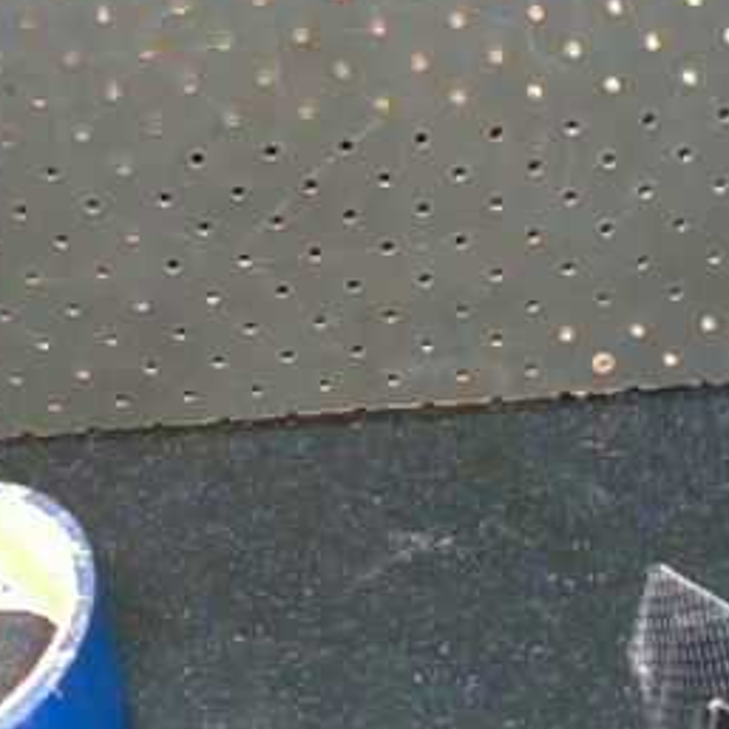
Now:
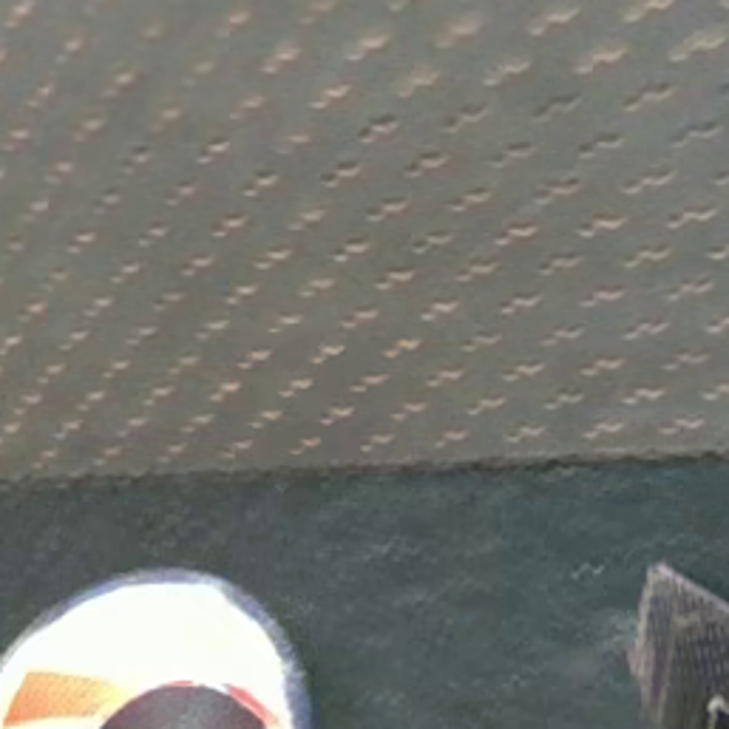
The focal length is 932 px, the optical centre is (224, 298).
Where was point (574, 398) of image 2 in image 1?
[362, 350]
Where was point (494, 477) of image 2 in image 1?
[295, 432]
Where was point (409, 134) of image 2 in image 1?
[214, 92]
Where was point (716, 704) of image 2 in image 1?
on the gripper
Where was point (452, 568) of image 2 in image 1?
[252, 505]
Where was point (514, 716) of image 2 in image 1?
[303, 618]
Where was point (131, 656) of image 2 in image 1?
out of view
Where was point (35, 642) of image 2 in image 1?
out of view
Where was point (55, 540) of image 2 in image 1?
out of view
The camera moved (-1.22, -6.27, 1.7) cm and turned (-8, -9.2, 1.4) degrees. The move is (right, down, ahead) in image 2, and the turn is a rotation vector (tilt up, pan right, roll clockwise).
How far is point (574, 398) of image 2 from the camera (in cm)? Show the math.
Same point in image 1: (362, 350)
Lens distortion: small
Corrected for the turn = (362, 350) rotated by (8, 9.2, -1.4) degrees = (520, 213)
Parallax in y = 213 - 398 = -185 px
Pixels from centre = 213 - 298 = -85 px
Depth = (focal length * move down - pixels from centre * move ahead) / parallax = (932 * (-6.27) - (-85) * 1.7) / (-185) = (-5843.64 - (-144.5)) / (-185) = -5699.14 / (-185) = 30.8 cm
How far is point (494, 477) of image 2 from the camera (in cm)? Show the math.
Same point in image 1: (295, 432)
Lens distortion: small
Corrected for the turn = (295, 432) rotated by (8, 9.2, -1.4) degrees = (449, 299)
Parallax in y = 299 - 477 = -178 px
Pixels from centre = 299 - 298 = 1 px
Depth = (focal length * move down - pixels from centre * move ahead) / parallax = (932 * (-6.27) - 1 * 1.7) / (-178) = (-5843.64 - 1.7) / (-178) = -5845.34 / (-178) = 32.8 cm
